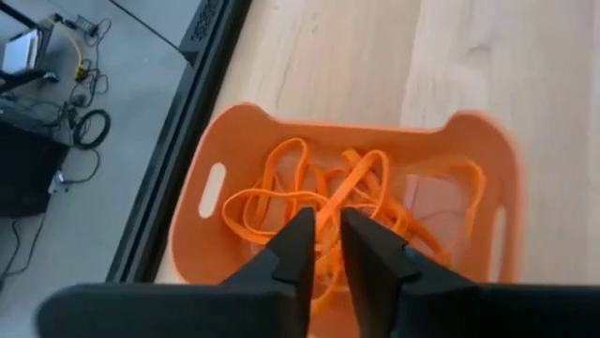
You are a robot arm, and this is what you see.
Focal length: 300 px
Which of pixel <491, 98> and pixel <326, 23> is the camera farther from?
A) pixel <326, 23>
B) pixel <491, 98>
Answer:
A) pixel <326, 23>
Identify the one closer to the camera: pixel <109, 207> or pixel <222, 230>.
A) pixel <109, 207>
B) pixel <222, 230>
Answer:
B) pixel <222, 230>
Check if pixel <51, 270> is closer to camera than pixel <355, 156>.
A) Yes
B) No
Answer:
B) No
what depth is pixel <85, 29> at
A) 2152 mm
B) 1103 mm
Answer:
A) 2152 mm
